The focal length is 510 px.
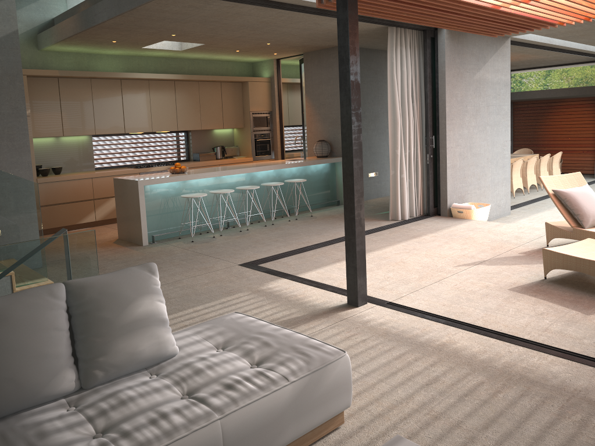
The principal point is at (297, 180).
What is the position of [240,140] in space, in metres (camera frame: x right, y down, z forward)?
(-1.21, -0.85, 10.98)

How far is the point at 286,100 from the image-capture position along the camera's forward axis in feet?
38.1

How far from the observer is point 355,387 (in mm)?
3016

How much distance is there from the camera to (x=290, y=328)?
3929mm

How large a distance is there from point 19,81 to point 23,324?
4.54 metres

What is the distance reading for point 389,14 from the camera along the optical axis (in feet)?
19.6

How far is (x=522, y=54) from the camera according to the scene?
12218mm

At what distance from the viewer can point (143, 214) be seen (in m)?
6.97

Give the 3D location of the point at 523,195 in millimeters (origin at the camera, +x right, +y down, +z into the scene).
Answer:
(5153, 353, 11691)

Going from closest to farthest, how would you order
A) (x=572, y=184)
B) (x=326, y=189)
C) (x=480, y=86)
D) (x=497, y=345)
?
(x=497, y=345)
(x=572, y=184)
(x=480, y=86)
(x=326, y=189)

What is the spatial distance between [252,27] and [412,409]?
579cm

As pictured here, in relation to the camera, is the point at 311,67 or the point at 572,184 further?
the point at 311,67

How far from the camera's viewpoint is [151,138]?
1002cm

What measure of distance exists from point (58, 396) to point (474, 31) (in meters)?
7.12

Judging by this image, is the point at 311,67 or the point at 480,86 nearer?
the point at 480,86

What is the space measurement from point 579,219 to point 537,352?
293 cm

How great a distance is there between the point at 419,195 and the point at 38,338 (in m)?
6.76

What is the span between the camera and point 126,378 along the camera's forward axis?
2440 millimetres

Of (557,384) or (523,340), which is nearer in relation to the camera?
(557,384)

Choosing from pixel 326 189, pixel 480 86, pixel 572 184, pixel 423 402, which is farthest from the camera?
pixel 326 189

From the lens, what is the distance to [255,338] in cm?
278

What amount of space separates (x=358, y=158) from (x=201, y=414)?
2.57m

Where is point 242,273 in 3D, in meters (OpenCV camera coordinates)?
(-0.59, 1.00, 5.47)
